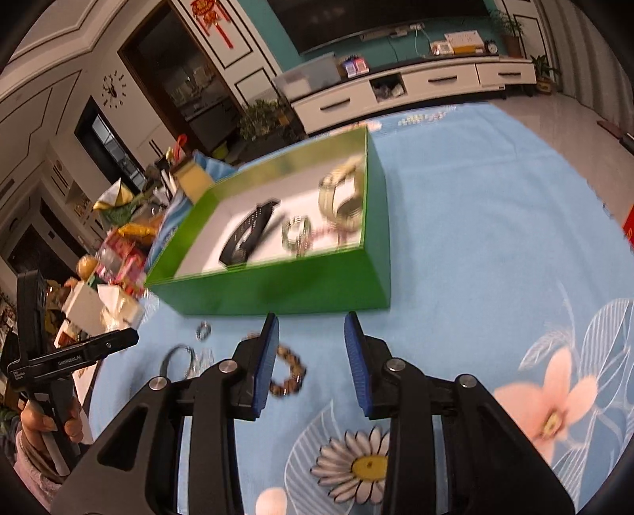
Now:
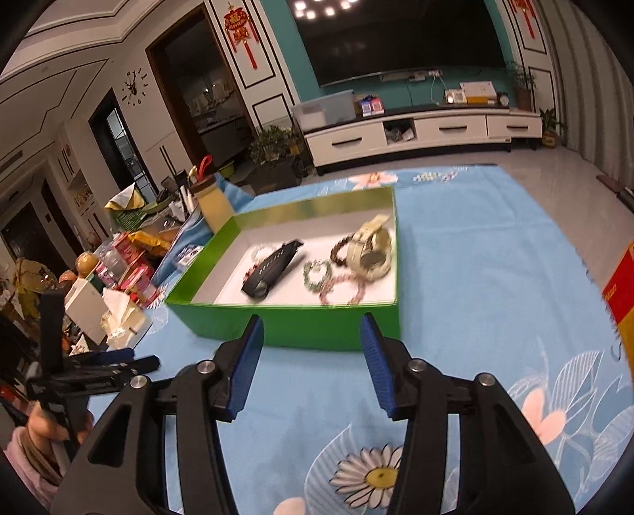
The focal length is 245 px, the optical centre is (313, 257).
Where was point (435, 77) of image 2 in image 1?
[417, 30]
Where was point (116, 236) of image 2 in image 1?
[109, 233]
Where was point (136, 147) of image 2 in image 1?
[126, 147]
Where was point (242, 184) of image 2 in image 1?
[236, 162]
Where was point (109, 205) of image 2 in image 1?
[97, 205]
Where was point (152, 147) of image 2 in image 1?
[141, 143]
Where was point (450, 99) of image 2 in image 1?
[436, 51]
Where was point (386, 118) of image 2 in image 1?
[372, 76]
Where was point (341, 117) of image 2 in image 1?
[326, 81]
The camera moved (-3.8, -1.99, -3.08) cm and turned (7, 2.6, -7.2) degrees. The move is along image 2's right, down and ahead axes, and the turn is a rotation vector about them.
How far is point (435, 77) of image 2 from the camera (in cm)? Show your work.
Match in image 1: (417, 30)
Lens distortion: too large to triangulate
Depth by eye ~ 137.8 cm
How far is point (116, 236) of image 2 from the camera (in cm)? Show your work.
Match in image 1: (109, 233)
Lens distortion: too large to triangulate
Depth by eye ~ 56.5 cm
